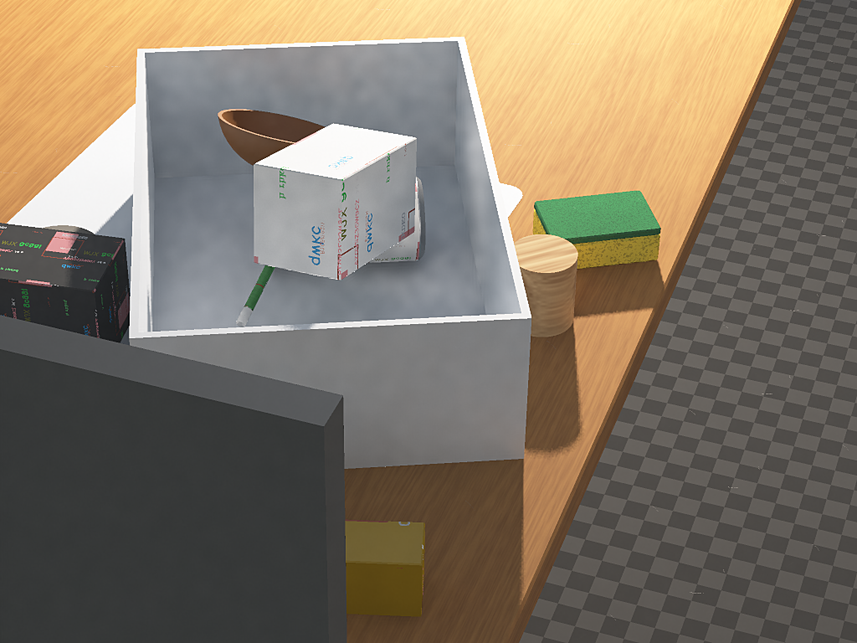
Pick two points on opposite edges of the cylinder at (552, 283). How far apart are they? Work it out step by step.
Physical size ≈ 7.4 cm
Edges: (543, 234), (561, 332)
Size in pixels = √((561 − 543)² + (332 − 234)²) = 100 px
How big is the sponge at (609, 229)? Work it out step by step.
Physical size ≈ 8.2 cm
Edges: (554, 235), (657, 224)
Size in pixels = √((657 − 554)² + (235 − 224)²) = 104 px
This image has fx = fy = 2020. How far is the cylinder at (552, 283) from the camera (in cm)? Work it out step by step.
Distance = focal length × physical size / size in pixels = 2020 × 7.4 / 100 = 149.5 cm
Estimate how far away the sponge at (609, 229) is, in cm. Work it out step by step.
Distance = focal length × physical size / size in pixels = 2020 × 8.2 / 104 = 159.3 cm
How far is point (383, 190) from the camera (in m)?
1.43
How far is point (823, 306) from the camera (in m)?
2.68
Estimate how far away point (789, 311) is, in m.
2.67
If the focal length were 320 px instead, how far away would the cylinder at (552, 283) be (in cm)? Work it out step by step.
Distance = focal length × physical size / size in pixels = 320 × 7.4 / 100 = 23.7 cm
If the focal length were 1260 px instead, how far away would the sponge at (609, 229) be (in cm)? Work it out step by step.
Distance = focal length × physical size / size in pixels = 1260 × 8.2 / 104 = 99.3 cm
